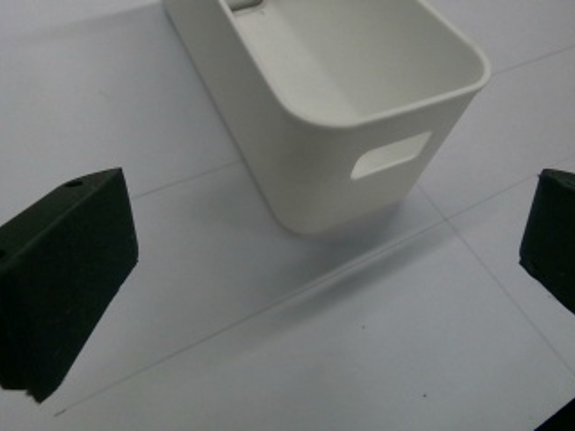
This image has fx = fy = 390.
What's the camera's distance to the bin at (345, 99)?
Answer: 27.7 cm
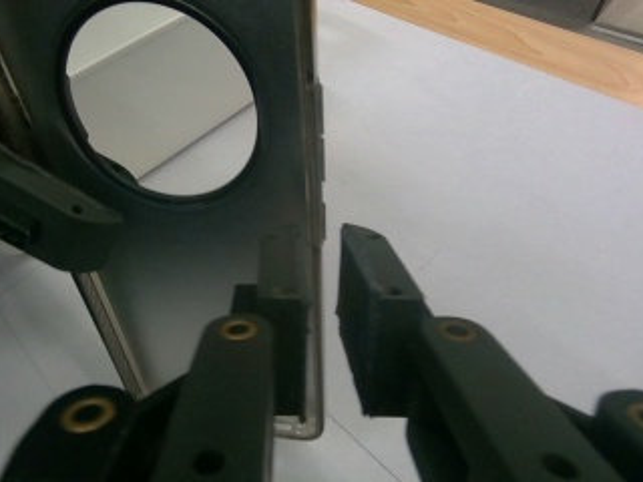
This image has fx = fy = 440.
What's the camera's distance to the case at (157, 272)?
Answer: 13.8 cm
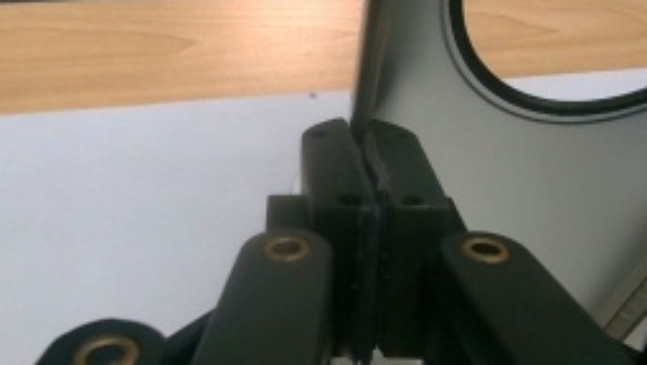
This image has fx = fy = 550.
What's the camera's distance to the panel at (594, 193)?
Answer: 14.6 cm
